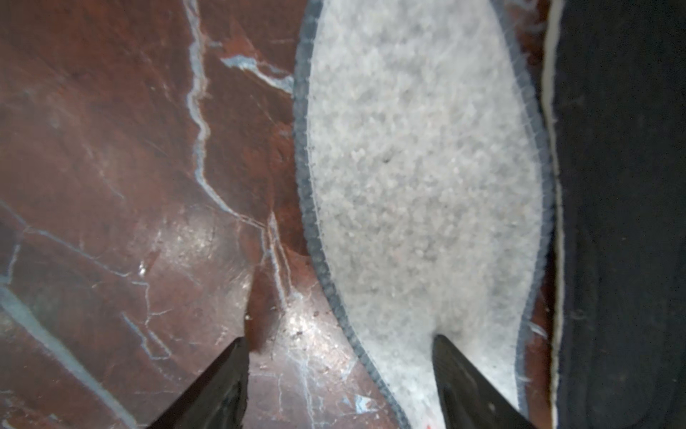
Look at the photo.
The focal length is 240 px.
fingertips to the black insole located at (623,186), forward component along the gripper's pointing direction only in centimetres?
approximately 1.1 centimeters
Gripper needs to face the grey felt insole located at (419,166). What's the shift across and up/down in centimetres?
right: 2.4 centimeters / up: 6.6 centimeters
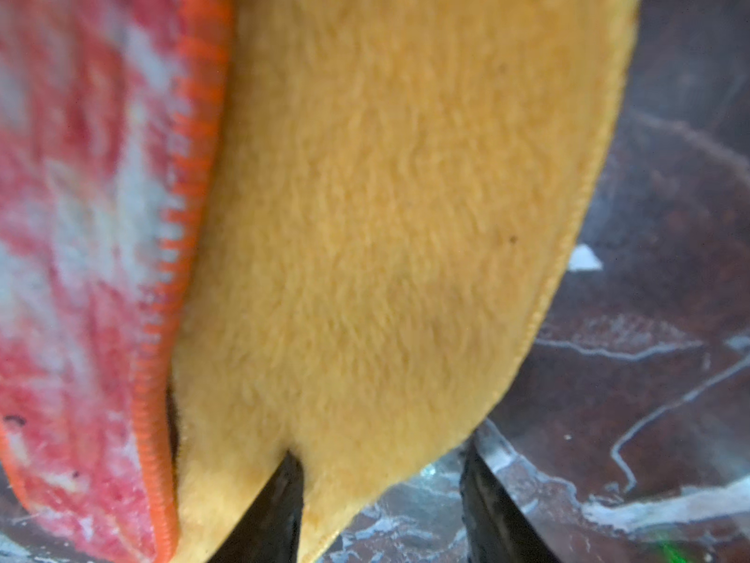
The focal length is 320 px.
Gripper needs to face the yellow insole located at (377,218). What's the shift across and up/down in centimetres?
left: 0.1 centimeters / up: 7.1 centimeters
